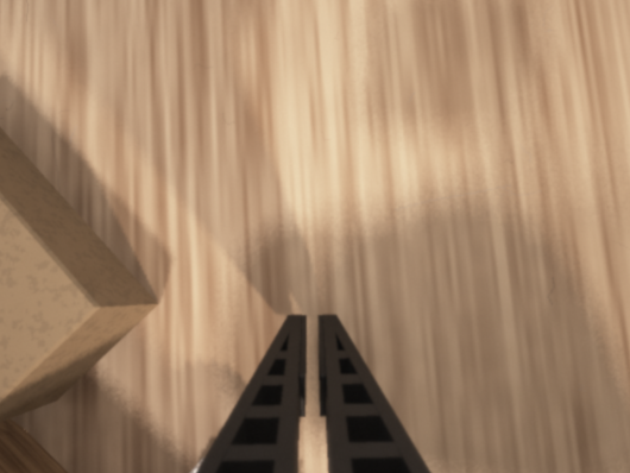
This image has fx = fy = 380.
> Need the closer of the point at <320, 233> and the box at <19, 281> to the camera.
the box at <19, 281>
> Estimate how far the box at <19, 281> lies from the point at <183, 346> in the physical scene.
48 mm
> What is the Euclidean distance between the point at <560, 111> and the point at <524, 259>?
52 mm
> Quick one: depth of the point at <524, 259>?
121 mm
> Give me the range from the camera to the point at <183, 346>.
124 mm
> Estimate the distance that separates the point at <458, 60> and the point at <577, 237>.
72 mm
> Not the pixel distance, the real one: how far is the point at <320, 233> from the point at <320, 33>?
71 mm
> Estimate the camera's range to the point at <320, 33>.
138 mm
